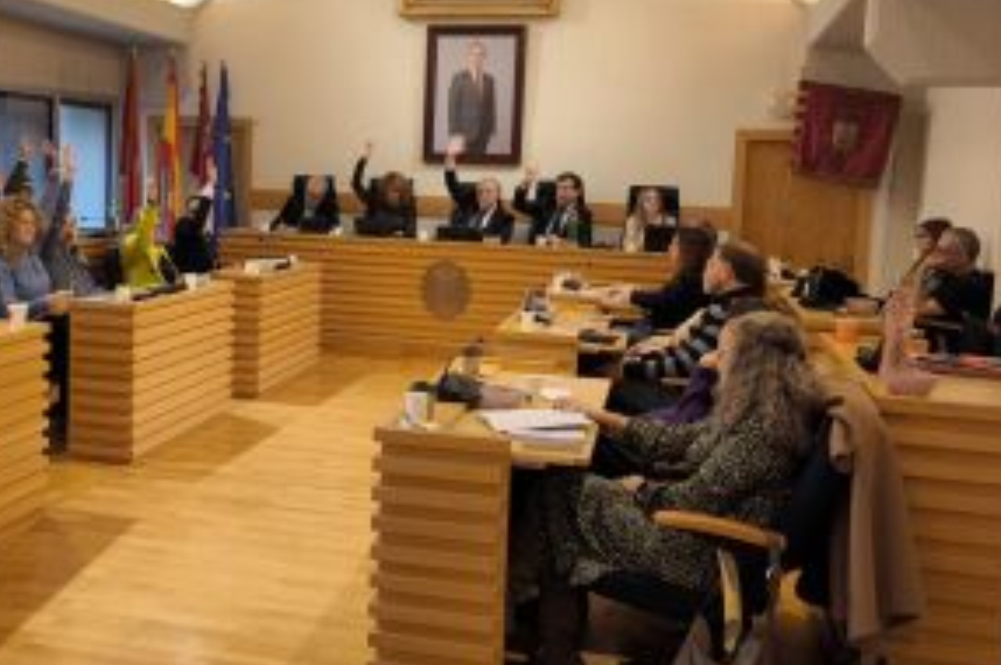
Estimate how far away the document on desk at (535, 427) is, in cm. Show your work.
Opposite edges: (480, 416), (591, 423)
Actual span ≈ 31.1 cm
Span in the image = √((591 − 480)² + (423 − 416)²) = 111 px
Focal length ≈ 1110 px
Distance = focal length × actual span / span in the image = 1110 × 31.1 / 111 = 311.0 cm
